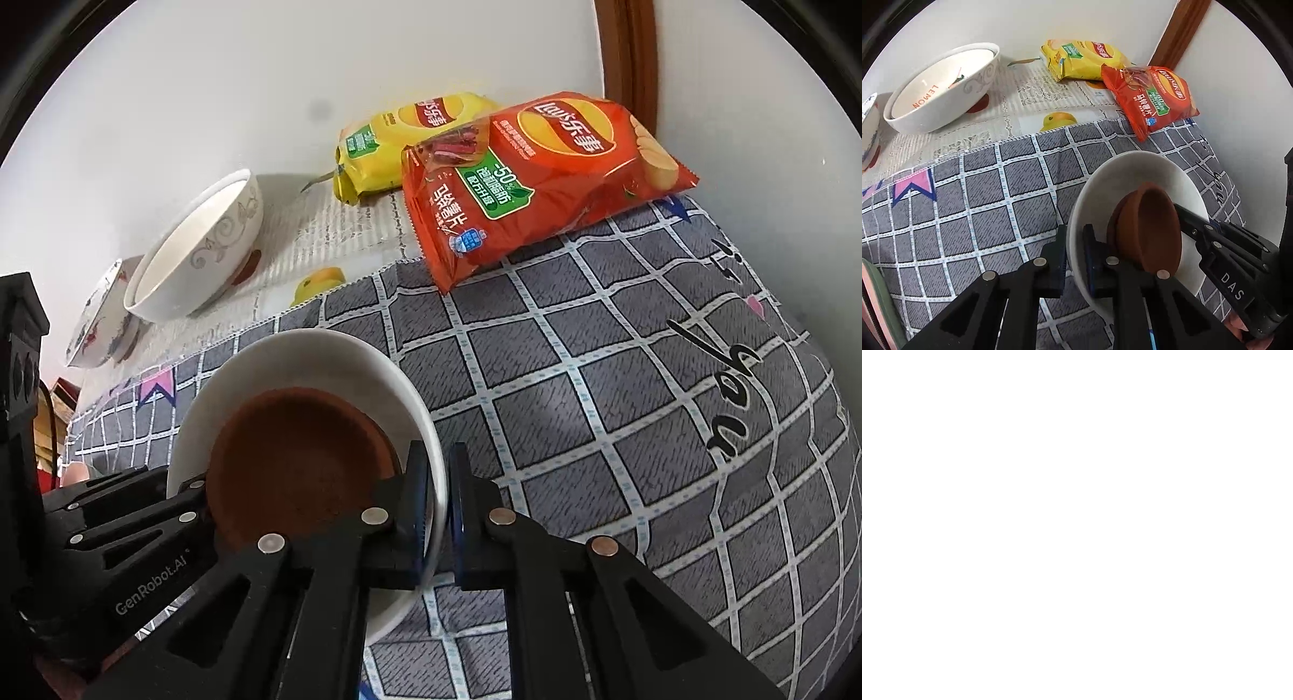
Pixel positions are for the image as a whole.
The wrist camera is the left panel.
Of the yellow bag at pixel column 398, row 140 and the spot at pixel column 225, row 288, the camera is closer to the yellow bag at pixel column 398, row 140.
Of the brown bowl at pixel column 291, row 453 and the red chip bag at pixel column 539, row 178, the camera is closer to the brown bowl.
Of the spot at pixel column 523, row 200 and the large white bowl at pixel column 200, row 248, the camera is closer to the spot at pixel column 523, row 200.
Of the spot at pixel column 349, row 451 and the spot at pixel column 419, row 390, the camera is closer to the spot at pixel column 349, row 451.
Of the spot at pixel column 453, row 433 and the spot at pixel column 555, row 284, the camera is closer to the spot at pixel column 453, row 433.
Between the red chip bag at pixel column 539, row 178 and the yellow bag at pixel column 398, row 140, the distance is 144 millimetres.
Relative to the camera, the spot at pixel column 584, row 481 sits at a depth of 119 millimetres.
